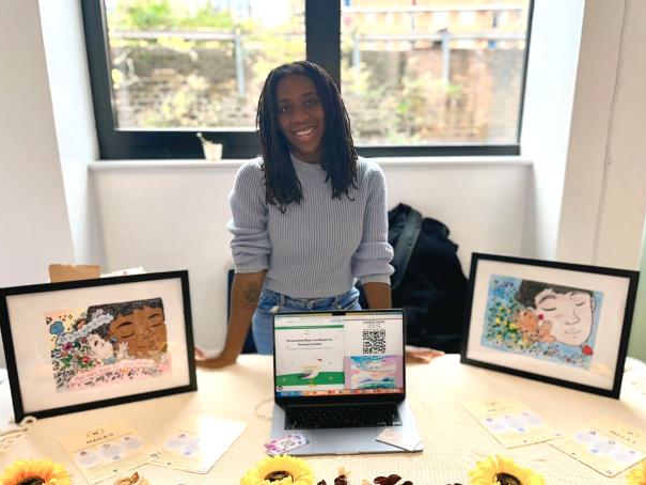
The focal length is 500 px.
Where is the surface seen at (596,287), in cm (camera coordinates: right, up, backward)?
(59, -10, -108)

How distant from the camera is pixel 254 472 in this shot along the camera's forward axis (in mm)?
799

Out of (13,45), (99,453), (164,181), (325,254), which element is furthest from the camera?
(164,181)

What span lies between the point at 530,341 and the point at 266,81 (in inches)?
33.6

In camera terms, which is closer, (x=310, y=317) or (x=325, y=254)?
(x=310, y=317)

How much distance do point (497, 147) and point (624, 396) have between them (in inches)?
50.3

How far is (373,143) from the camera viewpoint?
7.00ft

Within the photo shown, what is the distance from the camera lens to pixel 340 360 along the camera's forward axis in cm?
104

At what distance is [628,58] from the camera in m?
1.65

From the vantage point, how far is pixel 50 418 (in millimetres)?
1040

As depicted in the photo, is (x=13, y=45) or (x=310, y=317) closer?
(x=310, y=317)

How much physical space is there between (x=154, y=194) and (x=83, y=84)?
1.60ft

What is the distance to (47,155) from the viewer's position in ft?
5.54

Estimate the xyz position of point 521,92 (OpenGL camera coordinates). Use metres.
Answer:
(0.84, 0.64, -2.11)

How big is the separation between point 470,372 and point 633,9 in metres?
1.33

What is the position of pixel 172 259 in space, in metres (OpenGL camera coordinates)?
(-0.60, -0.07, -2.02)

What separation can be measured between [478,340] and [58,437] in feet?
3.01

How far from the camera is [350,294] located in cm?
131

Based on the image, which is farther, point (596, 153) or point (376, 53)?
point (376, 53)

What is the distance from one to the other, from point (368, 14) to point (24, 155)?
1.38 metres

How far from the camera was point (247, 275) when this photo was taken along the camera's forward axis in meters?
1.22

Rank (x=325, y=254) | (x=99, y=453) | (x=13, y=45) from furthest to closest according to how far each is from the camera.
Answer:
(x=13, y=45) → (x=325, y=254) → (x=99, y=453)

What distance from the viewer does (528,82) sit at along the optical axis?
2065 millimetres
